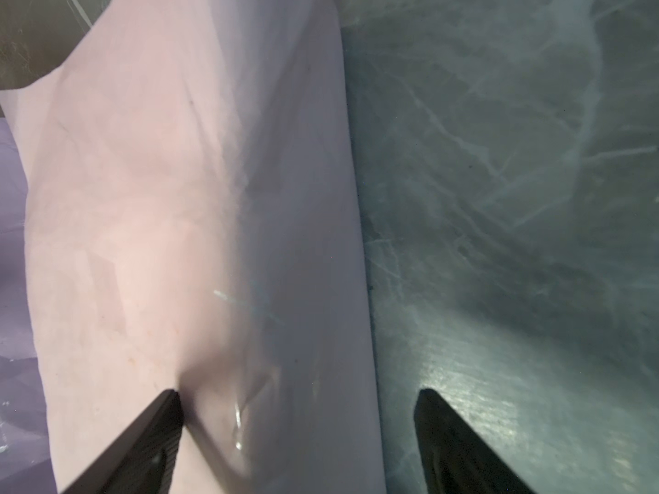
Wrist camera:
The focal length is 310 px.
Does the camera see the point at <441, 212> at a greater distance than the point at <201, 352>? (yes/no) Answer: yes
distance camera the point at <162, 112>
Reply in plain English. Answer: Approximately 3.1 inches.
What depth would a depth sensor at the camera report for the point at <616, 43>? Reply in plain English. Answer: About 3.9 inches.
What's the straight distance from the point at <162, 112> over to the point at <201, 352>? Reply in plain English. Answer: That's roughly 2.5 inches.
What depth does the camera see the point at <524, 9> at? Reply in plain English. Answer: It's 4.2 inches away.
